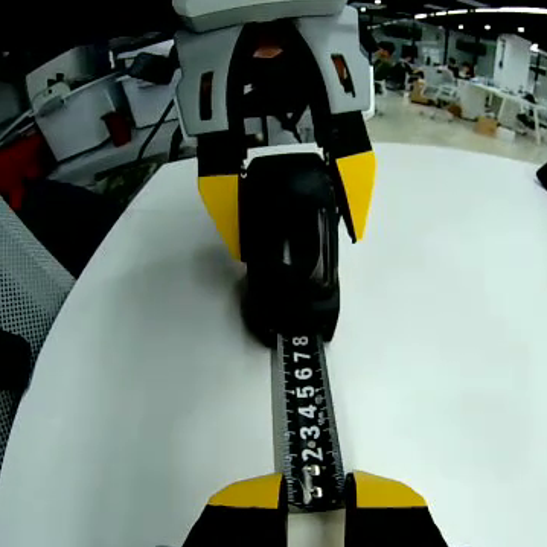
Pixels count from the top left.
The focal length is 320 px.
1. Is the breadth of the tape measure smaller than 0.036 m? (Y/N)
Y
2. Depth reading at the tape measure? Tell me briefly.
From the lens, the tape measure is about 0.123 m away.
